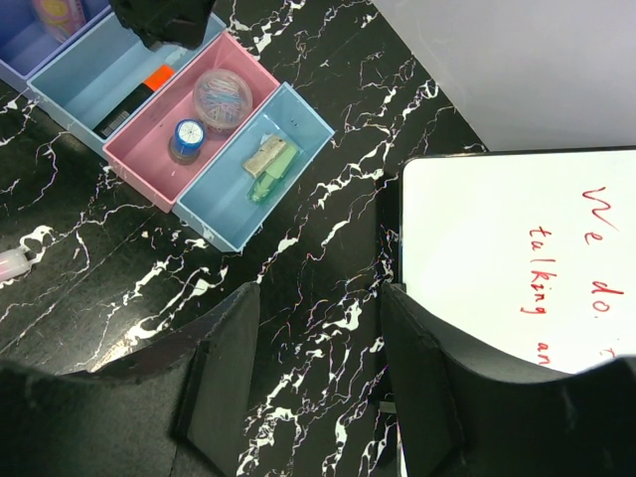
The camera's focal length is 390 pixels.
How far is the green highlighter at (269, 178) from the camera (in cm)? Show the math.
Real span ≈ 8.3 cm
Edge pixels: (252, 201), (295, 147)
Span in the image = √((295 - 252)² + (201 - 147)²) = 69 px
Distance from the camera = focal length · real span / span in the image = 390 · 8.3 / 69 = 46.9 cm
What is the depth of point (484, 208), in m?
0.479
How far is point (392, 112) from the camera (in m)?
0.546
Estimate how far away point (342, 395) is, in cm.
47.8
